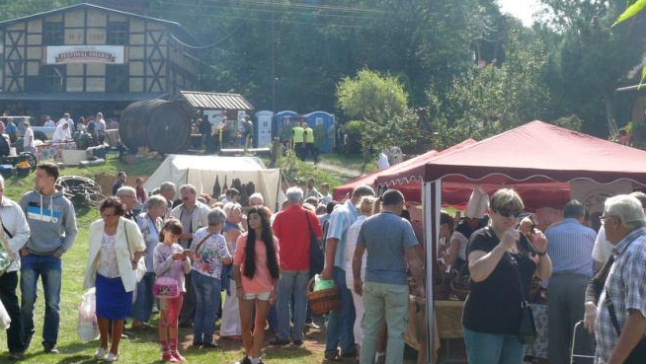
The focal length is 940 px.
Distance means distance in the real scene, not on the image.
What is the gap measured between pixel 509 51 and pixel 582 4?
338 inches

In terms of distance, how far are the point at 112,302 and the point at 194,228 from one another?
3.01 meters

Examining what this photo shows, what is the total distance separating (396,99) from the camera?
41.7 meters

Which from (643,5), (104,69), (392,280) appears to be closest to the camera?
(643,5)

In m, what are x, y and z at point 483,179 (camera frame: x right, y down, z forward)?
(1.52, -0.03, 8.98)

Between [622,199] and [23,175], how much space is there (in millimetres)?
27993

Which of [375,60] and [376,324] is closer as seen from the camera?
[376,324]

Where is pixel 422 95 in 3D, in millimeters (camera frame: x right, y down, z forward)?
(5705, -4998, 54524)

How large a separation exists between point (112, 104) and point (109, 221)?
3916 centimetres

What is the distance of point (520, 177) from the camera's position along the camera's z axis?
877 centimetres

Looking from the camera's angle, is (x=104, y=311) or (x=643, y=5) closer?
(x=643, y=5)

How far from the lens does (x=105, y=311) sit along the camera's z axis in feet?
27.5

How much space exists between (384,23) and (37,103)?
65.7ft

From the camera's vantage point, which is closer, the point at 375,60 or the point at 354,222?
the point at 354,222

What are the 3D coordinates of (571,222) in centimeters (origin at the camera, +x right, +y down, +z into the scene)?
(210, 34, 804)

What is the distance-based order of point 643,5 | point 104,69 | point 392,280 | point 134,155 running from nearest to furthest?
point 643,5, point 392,280, point 134,155, point 104,69

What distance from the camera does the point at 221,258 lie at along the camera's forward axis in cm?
981

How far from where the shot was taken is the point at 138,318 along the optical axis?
1098cm

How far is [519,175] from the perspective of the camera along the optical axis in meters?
8.76

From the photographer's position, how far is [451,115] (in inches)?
1713

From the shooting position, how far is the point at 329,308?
9.70 m

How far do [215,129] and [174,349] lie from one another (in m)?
31.0

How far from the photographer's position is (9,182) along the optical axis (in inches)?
1156
